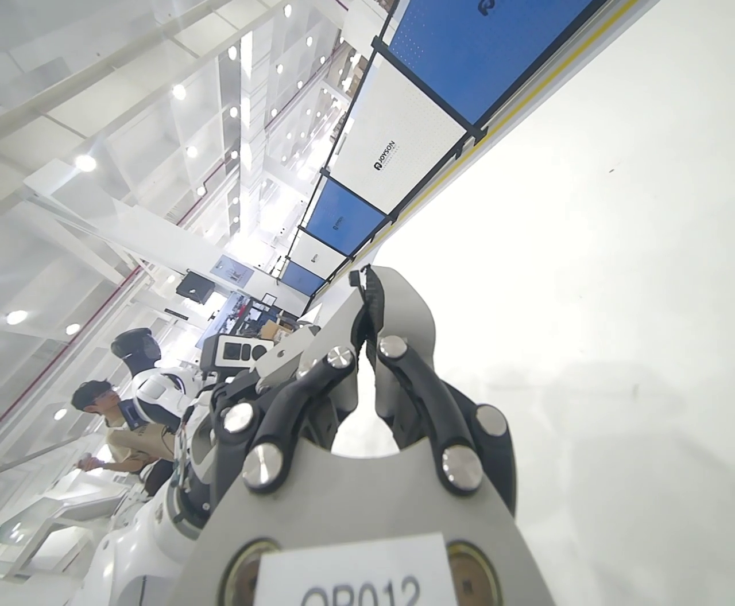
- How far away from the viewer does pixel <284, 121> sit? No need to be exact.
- That's 21 feet.
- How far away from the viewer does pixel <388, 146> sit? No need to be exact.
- That's 8 feet.
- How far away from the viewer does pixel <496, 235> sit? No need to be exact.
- That's 1 foot.
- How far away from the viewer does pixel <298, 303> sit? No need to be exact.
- That's 19 feet.
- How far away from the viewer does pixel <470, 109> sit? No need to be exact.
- That's 7 feet.
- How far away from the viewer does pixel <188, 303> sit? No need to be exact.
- That's 19 feet.
